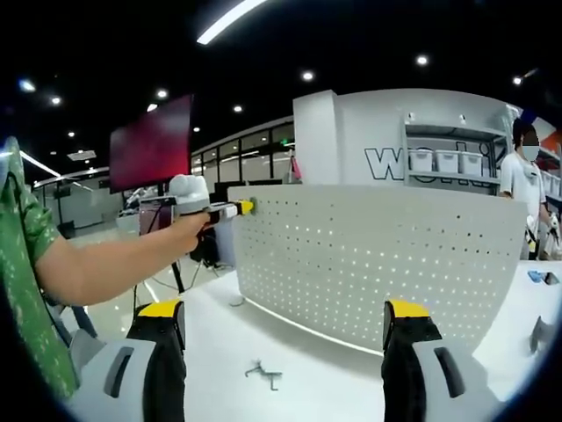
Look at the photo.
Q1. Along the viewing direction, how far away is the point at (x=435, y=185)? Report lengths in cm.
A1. Depth: 186.3 cm.

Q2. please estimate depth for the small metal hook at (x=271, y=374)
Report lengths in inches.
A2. It's about 11.2 in away.

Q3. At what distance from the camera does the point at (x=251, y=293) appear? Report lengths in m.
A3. Looks like 0.545 m.

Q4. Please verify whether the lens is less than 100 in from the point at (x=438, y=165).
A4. Yes

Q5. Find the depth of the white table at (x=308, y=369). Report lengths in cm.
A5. Roughly 29.6 cm from the viewpoint.

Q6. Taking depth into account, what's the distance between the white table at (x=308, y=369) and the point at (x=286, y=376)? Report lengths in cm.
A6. About 5.0 cm, straight-line.

